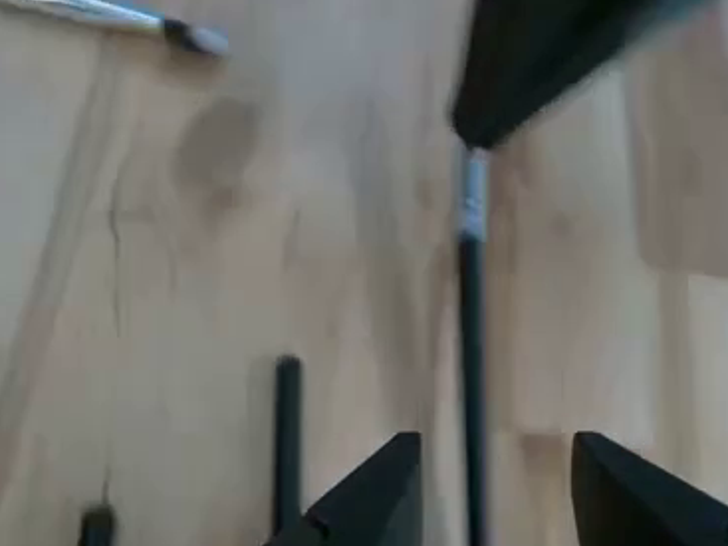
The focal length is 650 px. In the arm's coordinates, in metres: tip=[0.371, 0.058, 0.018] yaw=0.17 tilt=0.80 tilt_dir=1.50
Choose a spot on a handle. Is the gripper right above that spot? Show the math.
Handle: at (473, 388)
Going straight down, the gripper lands at: (459, 491)
Error right in the image: about 0.003 m
Error up in the image: about 0.024 m
Image right, in the arm's axes = (cos(yaw), sin(yaw)) = (cos(0.17), sin(0.17)) = (0.986, 0.169)
Image up, in the arm's axes = (-sin(yaw), cos(yaw)) = (-0.169, 0.986)
Move = error right * image right + error up * image up = 0.003 * (0.986, 0.169) + 0.024 * (-0.169, 0.986) = (-0.001, 0.024) m
Goal = tip + move = (0.371, 0.058) + (-0.001, 0.024) = (0.370, 0.082) m
Distance to move = sqrt((-0.001)^2 + 0.024^2) = 0.024 m
Lined up (within 0.02 m)? 0.024 >= 0.02, so no
